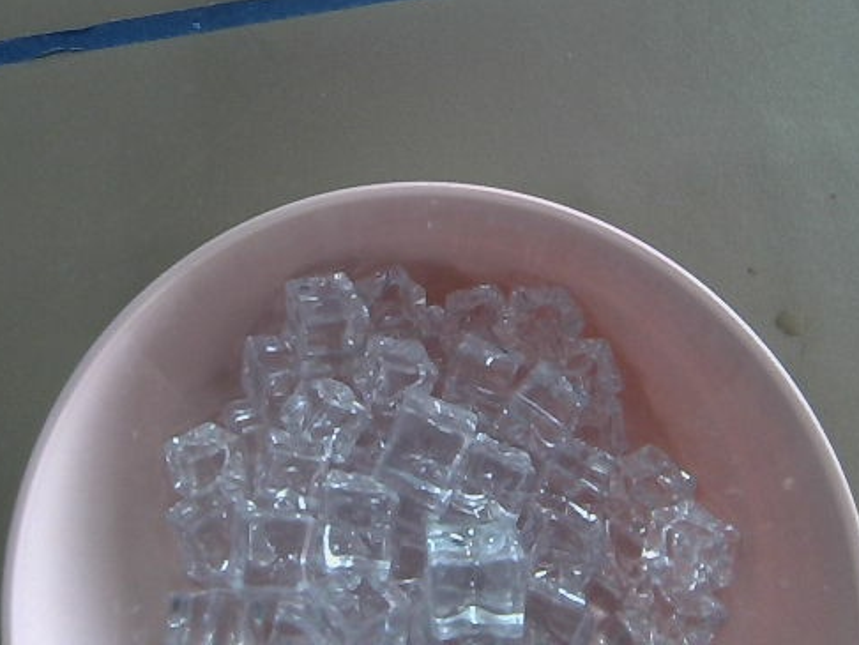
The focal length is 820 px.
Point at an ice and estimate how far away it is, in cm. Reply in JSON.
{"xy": [474, 555], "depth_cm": 23.7}
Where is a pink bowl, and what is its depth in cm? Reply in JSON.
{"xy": [94, 555], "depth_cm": 23.1}
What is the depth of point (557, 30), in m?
0.30
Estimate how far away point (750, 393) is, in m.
0.20
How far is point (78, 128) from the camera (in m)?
0.32
